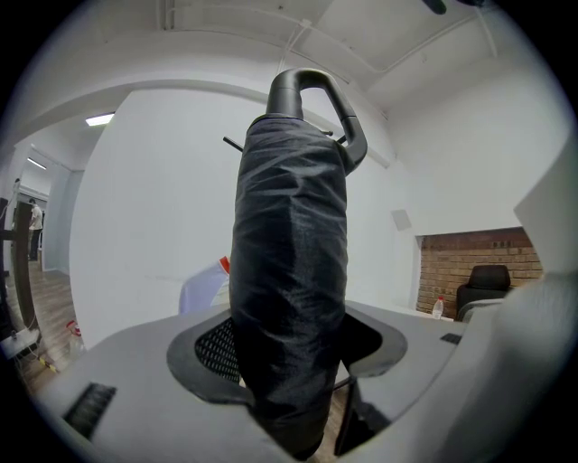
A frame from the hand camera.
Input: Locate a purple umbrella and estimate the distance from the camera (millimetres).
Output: No purple umbrella in view, so I can't say.
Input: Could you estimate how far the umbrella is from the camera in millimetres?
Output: about 60mm
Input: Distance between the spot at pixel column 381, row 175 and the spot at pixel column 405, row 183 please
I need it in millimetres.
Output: about 310mm
